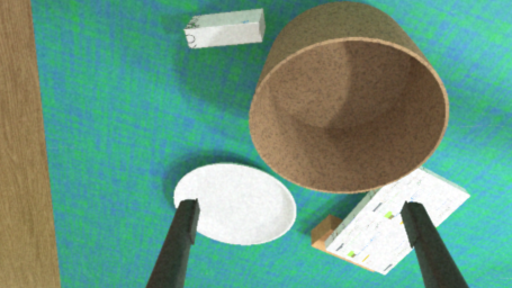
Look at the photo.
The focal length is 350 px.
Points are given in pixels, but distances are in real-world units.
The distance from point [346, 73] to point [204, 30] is 0.140 m.
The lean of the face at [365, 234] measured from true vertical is 79 deg.
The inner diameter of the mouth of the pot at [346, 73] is 0.145 m.
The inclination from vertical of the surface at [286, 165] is 2 deg.
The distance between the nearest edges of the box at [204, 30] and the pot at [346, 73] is 0.011 m.
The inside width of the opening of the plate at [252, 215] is 0.155 m.
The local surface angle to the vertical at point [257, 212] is 90 deg.
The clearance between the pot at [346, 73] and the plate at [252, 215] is 0.071 m.
